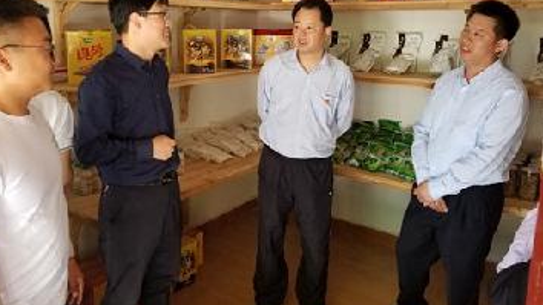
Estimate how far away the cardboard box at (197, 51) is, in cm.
313.2
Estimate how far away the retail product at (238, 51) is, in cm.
344.2
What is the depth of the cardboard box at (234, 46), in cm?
344.2
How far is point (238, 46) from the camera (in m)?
3.407
